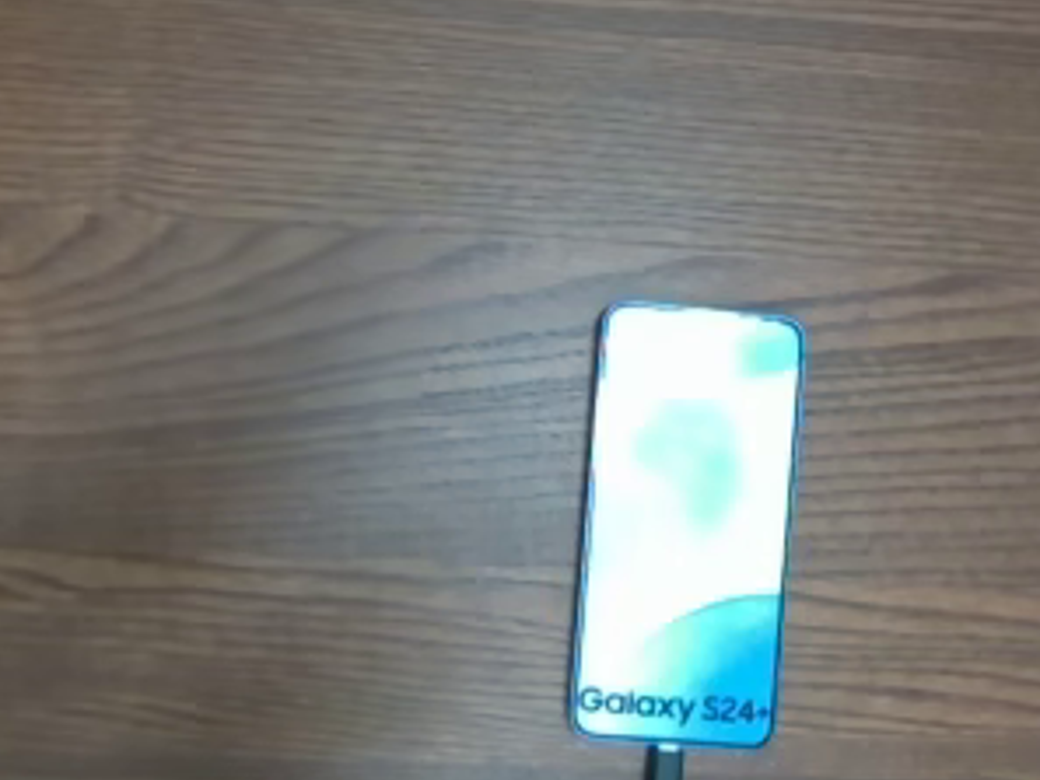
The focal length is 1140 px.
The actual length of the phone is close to 6.2 inches.
